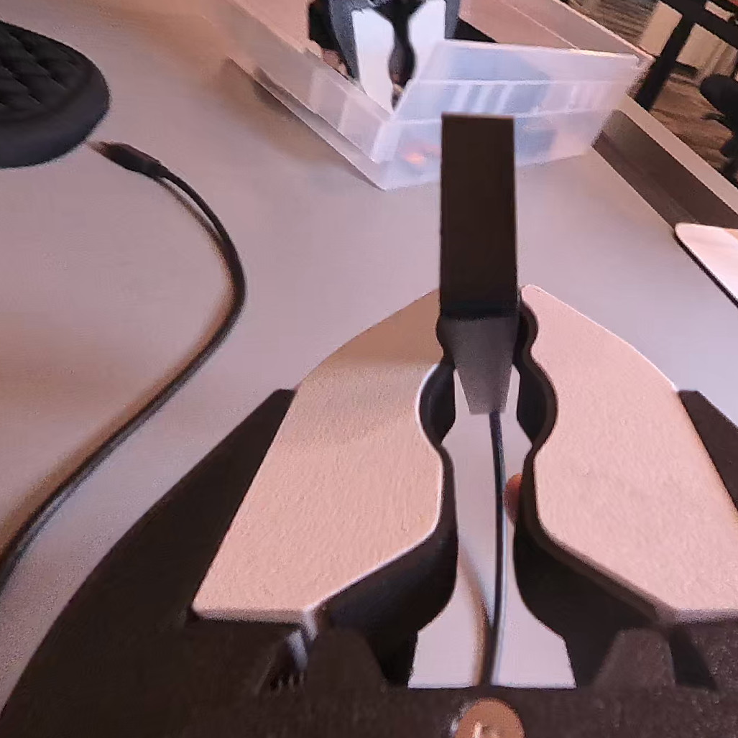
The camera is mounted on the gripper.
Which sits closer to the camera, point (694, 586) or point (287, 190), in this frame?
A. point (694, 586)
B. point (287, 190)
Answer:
A. point (694, 586)
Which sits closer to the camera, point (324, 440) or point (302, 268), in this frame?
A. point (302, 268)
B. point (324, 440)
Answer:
B. point (324, 440)
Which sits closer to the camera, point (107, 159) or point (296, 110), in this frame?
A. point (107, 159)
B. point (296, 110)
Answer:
A. point (107, 159)
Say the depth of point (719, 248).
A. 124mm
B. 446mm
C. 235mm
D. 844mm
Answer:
B. 446mm
